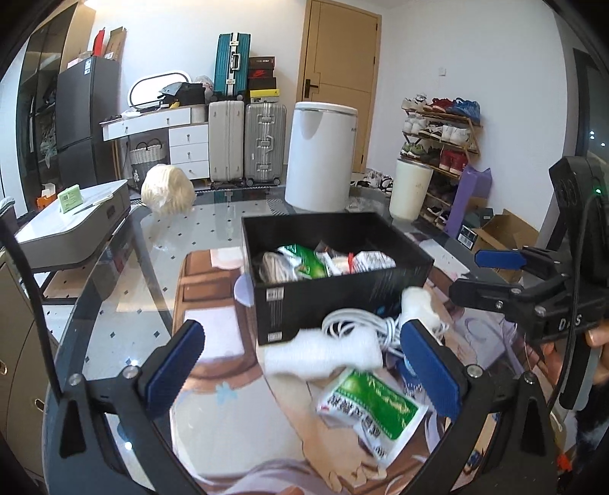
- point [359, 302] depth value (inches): 7.9
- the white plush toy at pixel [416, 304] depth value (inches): 7.5
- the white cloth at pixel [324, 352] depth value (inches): 6.6
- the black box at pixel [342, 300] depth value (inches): 7.6
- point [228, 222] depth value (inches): 15.9
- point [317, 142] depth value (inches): 16.1
